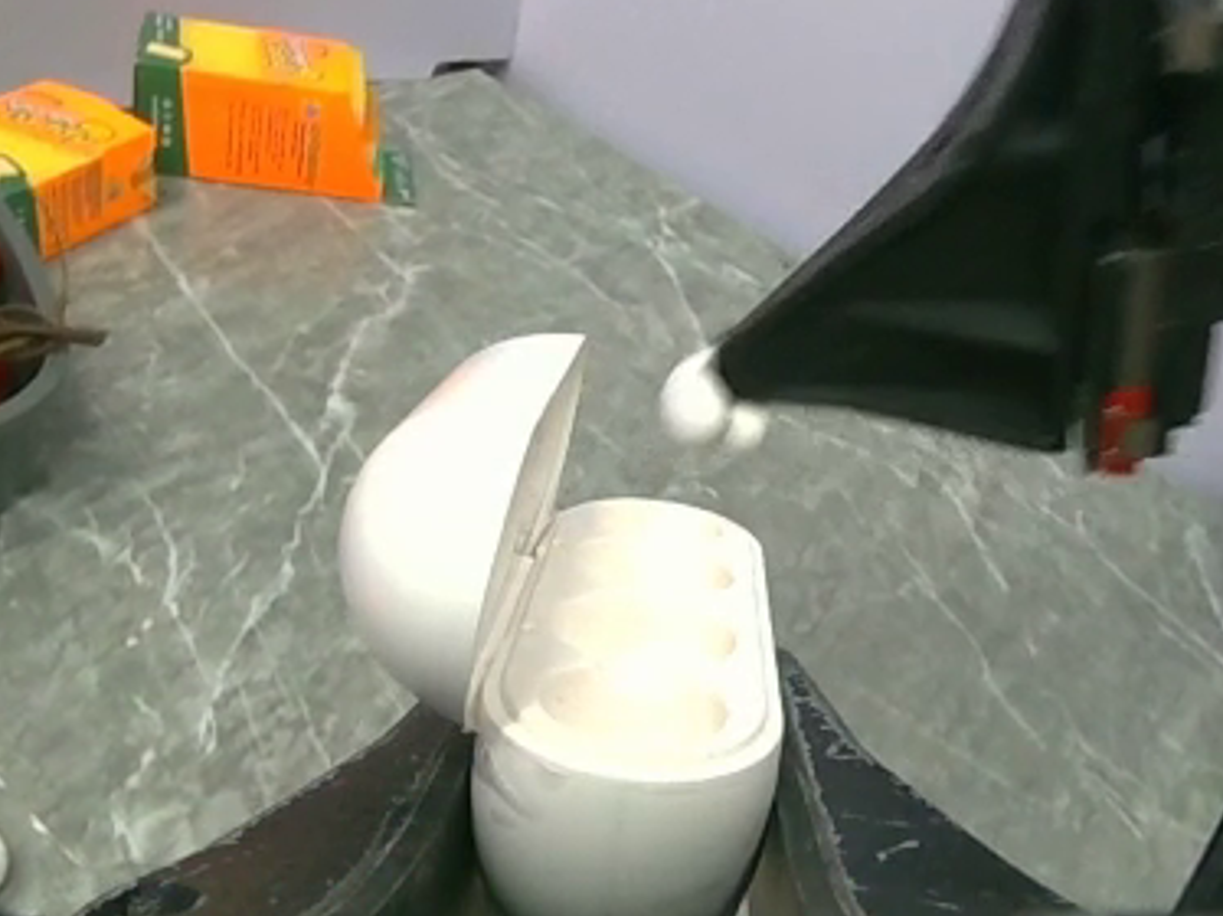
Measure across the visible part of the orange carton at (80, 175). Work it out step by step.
True size ≈ 8.3 cm
Edges: (8, 94), (121, 221)
Apparent size = √((121 − 8)² + (221 − 94)²) = 170 px
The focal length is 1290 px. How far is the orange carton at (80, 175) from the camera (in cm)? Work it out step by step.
Distance = focal length × true size ÷ apparent size = 1290 × 8.3 ÷ 170 = 63.0 cm
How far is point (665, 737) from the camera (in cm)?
9.9
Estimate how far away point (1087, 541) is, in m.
0.700
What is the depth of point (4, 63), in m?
0.727
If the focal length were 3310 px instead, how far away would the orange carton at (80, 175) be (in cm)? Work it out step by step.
Distance = focal length × true size ÷ apparent size = 3310 × 8.3 ÷ 170 = 161.6 cm
